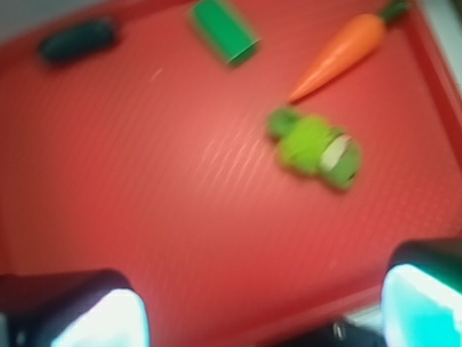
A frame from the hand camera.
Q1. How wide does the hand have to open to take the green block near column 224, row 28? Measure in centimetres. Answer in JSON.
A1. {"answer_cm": 3}

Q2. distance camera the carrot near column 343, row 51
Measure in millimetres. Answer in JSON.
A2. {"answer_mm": 263}

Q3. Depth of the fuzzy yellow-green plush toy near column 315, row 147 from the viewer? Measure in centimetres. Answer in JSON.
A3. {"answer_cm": 24}

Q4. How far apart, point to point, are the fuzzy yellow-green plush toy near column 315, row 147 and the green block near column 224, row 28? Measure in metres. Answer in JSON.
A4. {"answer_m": 0.13}

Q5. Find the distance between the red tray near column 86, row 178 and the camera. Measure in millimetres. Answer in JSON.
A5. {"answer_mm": 268}

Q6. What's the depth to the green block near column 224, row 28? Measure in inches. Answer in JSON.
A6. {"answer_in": 11}

